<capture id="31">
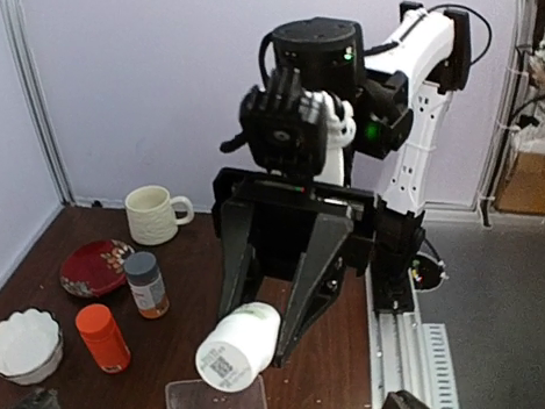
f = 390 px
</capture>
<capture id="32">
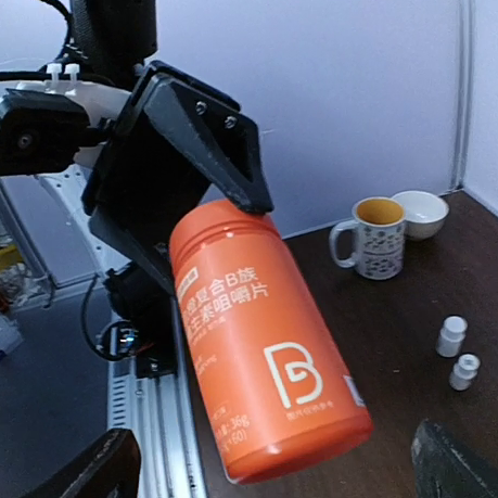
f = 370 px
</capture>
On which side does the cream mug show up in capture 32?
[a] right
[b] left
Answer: [a]
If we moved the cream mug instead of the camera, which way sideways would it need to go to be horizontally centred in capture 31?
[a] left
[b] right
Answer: [b]
